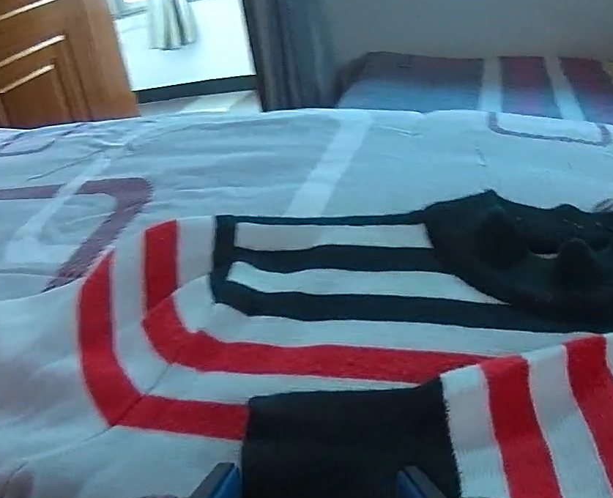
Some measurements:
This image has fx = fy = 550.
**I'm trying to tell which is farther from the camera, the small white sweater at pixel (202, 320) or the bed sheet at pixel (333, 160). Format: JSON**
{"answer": "bed sheet"}

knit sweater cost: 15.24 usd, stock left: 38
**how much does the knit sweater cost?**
15.24 usd

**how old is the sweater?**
i can't tell its age from a photo.

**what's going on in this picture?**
a sweater with red, white and black stripes is spread out on a pale patterned bed sheet, with the tips of a gripper at the bottom edge and a wooden door and another striped bed or bedding in the background.

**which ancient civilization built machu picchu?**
machu picchu was built by the inca.

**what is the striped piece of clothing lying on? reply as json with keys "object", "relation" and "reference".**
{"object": "striped sweater", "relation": "on", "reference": "bed"}

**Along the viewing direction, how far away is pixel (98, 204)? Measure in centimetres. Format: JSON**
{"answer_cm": 42.8}

